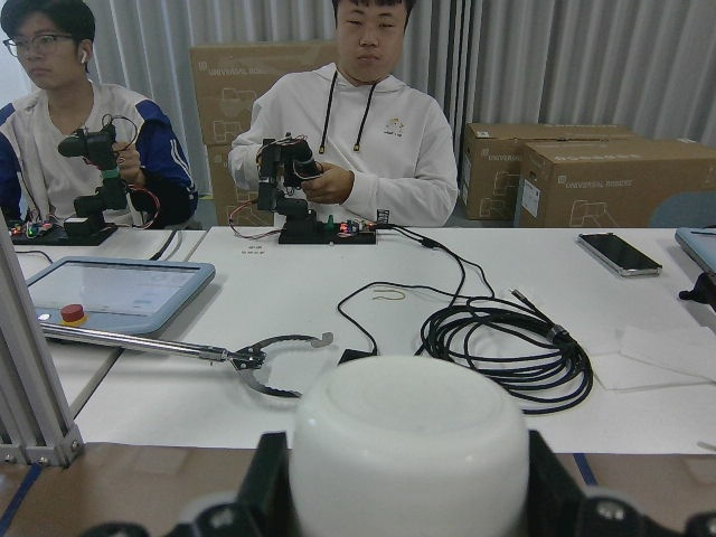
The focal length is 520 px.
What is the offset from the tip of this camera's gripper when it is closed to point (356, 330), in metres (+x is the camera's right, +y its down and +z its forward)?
(-0.018, 0.035, 0.616)

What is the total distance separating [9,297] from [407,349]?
1.613 ft

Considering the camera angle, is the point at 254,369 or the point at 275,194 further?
the point at 275,194

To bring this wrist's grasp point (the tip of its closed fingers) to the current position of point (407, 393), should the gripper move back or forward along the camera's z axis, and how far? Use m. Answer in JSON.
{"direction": "back", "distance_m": 0.029}

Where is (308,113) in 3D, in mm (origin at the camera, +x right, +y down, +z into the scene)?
(-135, -401, 1347)

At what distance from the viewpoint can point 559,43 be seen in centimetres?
299.9

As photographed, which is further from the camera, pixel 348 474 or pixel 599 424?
pixel 599 424

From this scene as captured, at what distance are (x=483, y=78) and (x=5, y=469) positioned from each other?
3130 mm

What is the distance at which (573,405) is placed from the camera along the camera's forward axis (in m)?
0.631

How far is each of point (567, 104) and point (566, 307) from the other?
2.715 metres

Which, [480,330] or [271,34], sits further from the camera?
[271,34]

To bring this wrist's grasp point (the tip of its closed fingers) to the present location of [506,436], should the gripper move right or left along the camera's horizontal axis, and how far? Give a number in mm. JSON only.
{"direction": "right", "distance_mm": 21}

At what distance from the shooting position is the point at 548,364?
2.239ft

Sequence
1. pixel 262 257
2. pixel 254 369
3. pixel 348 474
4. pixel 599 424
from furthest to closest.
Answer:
pixel 262 257 > pixel 254 369 > pixel 599 424 > pixel 348 474

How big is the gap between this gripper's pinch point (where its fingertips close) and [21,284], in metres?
0.353

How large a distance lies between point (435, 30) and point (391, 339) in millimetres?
2675

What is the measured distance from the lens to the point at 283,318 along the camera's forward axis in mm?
807

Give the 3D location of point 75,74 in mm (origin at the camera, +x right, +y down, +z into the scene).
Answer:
(-693, -473, 1261)

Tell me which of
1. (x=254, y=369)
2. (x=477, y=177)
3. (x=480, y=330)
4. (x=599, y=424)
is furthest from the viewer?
(x=477, y=177)

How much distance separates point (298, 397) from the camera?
2.124 ft

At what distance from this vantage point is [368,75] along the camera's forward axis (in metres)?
1.329

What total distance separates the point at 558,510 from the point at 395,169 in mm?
1265

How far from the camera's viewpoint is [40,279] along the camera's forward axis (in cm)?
86.7

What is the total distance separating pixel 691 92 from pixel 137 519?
367.2 centimetres

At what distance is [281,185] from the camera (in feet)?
3.603

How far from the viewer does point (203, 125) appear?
2.732m

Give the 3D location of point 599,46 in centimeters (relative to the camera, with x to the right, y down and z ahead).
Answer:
(138.2, -128.7, 300.4)
